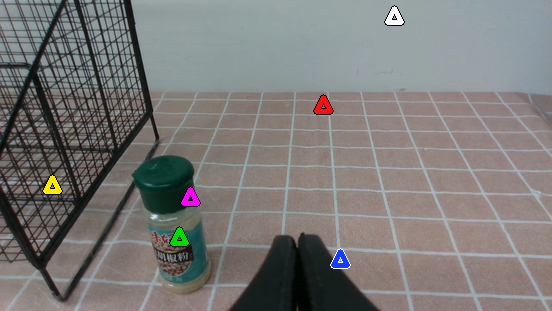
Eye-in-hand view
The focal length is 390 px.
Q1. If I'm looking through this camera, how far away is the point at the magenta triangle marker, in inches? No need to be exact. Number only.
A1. 10

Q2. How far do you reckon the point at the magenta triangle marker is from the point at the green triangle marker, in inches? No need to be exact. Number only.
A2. 1

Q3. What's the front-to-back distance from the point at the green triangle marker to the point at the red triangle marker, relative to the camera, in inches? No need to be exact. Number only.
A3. 12

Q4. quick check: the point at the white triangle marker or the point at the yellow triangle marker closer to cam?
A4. point at the yellow triangle marker

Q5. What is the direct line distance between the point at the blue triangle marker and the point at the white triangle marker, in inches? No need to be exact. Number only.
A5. 14

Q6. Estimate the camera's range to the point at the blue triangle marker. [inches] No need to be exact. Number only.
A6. 13

